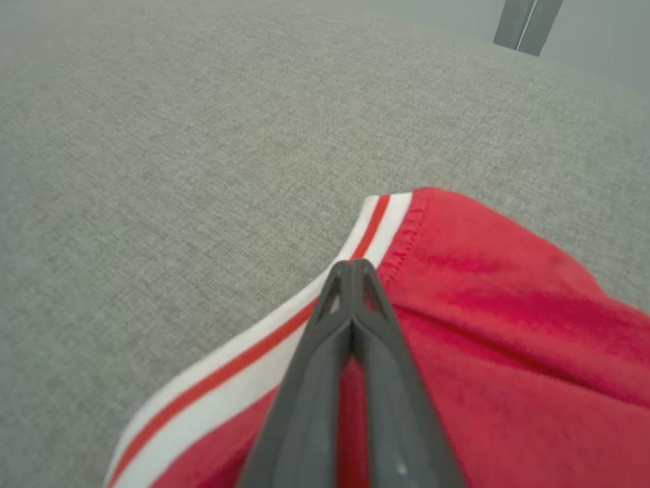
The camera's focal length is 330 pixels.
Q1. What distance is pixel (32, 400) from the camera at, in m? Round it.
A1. 0.09 m

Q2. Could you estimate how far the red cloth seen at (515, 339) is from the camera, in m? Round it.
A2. 0.09 m

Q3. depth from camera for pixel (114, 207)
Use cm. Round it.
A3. 13 cm

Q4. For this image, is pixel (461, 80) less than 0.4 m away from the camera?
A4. yes

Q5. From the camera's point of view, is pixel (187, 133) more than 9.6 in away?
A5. no

